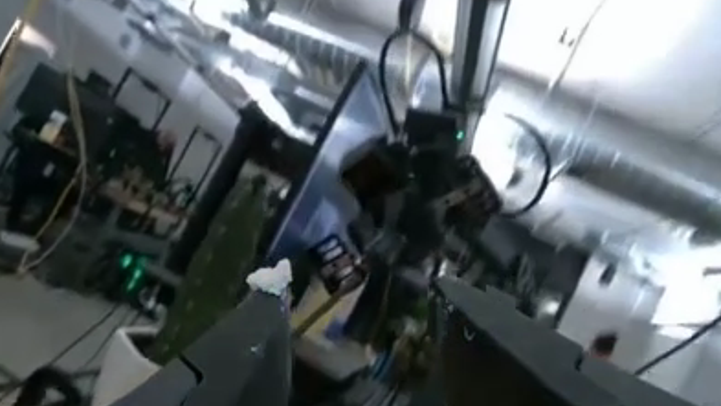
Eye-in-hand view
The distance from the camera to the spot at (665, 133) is 3.8m.
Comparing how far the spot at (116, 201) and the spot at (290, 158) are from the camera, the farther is the spot at (116, 201).
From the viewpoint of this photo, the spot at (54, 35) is 4.7m away.
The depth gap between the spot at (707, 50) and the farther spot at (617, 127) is 0.7m.
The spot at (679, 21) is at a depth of 3.0m.
